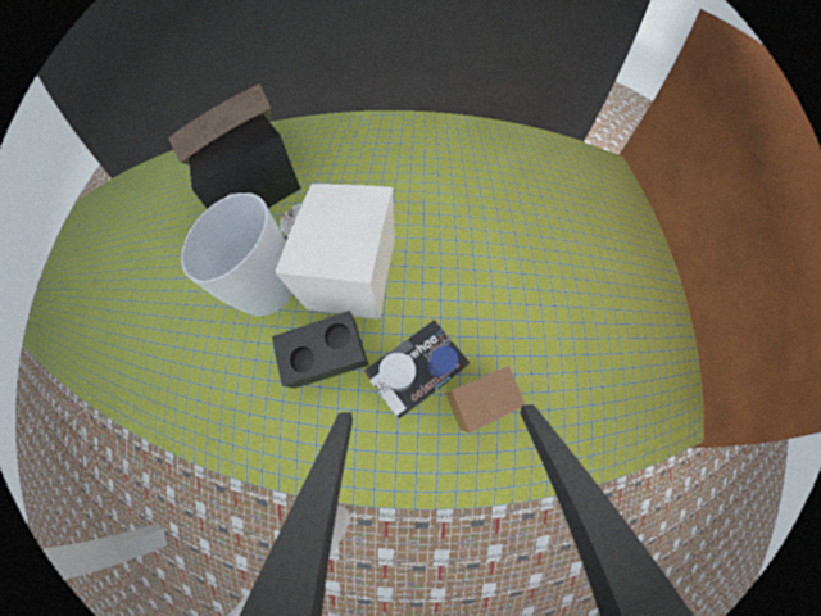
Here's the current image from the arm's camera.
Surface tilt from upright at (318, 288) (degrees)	0
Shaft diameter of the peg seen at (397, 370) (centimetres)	2.6
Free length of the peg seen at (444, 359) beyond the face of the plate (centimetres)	3.2
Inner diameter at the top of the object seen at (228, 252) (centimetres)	8.6
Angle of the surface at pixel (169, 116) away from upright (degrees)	0
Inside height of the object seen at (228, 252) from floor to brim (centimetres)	9.0
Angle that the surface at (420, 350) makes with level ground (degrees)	0
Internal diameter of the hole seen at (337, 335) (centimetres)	2.3
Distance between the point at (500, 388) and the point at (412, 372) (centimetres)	7.2
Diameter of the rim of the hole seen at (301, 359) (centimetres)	2.3
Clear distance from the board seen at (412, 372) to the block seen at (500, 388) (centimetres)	0.6
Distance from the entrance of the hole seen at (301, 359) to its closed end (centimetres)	1.1
